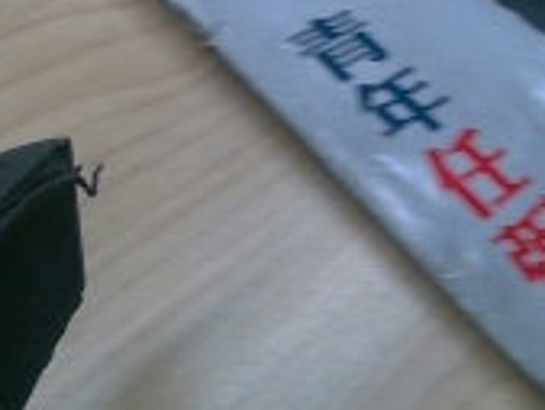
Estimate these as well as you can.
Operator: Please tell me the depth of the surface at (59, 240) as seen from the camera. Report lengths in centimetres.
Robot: 8.6 centimetres.
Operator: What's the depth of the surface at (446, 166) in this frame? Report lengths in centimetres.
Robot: 13.3 centimetres.
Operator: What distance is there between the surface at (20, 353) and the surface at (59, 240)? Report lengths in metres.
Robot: 0.014 metres.
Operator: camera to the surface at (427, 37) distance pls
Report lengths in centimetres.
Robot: 14.9 centimetres.
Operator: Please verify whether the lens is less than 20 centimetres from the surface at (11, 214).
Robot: Yes.
